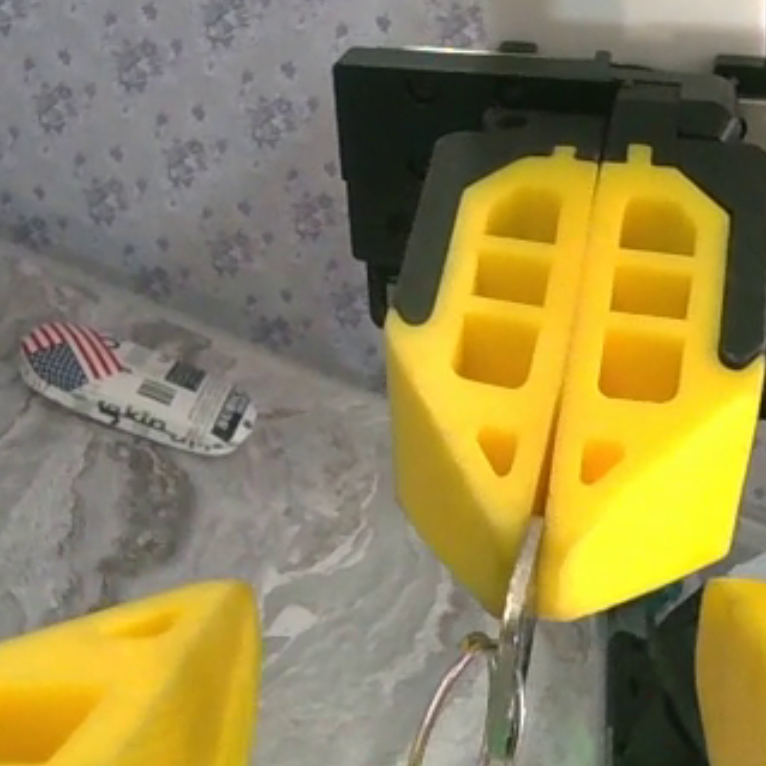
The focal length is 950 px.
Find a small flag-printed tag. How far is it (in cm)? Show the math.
Position in the image: (135, 390)
Edges: (20, 349), (251, 430)
Size in pixels = sqrt((251 - 20)**2 + (430 - 349)**2) = 245 px
Actual size ~ 16.4 cm
Distance = focal length * actual size / size in pixels = 950 * 16.4 / 245 = 63.6 cm
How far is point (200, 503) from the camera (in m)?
0.622
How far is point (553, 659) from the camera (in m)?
0.630
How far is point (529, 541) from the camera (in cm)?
10.7
